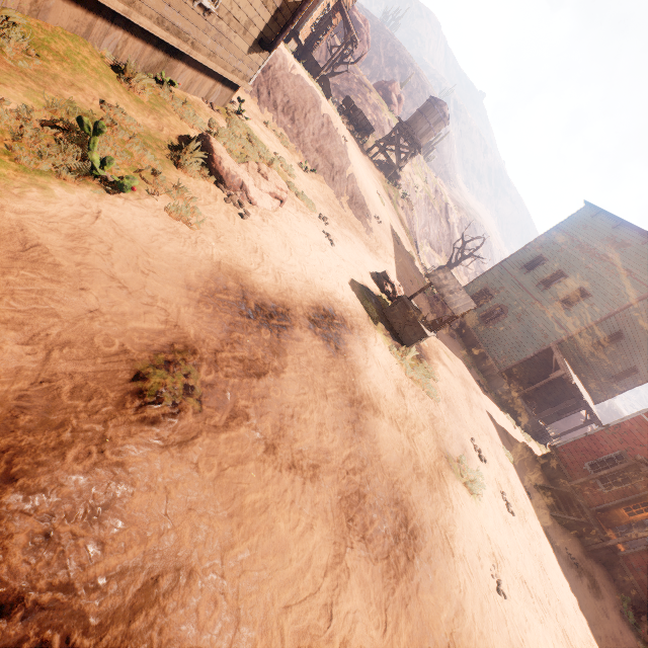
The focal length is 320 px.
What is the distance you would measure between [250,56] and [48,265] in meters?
9.10

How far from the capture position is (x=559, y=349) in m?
17.7

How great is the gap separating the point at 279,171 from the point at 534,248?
1946 centimetres

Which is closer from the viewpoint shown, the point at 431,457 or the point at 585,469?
the point at 431,457

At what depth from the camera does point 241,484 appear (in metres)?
3.03

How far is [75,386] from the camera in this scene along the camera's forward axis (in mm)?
2459

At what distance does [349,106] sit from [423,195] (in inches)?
790

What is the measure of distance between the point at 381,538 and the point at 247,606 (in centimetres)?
214

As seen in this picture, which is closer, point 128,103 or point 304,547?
point 304,547

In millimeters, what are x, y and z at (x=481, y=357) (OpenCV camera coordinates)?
(9984, 2151, 20547)

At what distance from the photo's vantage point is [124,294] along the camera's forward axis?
3.29 m

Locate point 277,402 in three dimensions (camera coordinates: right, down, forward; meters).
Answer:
(-0.58, 0.99, 4.10)

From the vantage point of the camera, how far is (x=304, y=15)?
18.1 m

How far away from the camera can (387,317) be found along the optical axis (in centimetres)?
1045

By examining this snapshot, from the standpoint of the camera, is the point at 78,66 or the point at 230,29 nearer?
the point at 78,66

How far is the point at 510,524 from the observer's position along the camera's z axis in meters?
7.82

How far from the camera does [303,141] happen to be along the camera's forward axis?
49.5 ft

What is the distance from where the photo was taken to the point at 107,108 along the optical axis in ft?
16.1

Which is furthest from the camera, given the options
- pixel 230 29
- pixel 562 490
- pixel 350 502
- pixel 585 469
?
pixel 585 469

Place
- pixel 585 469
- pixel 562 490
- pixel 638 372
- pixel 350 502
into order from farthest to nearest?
pixel 638 372, pixel 585 469, pixel 562 490, pixel 350 502

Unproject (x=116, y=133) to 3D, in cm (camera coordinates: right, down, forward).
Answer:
(-300, -277, 470)

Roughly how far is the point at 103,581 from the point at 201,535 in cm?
69

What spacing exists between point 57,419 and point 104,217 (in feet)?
8.00
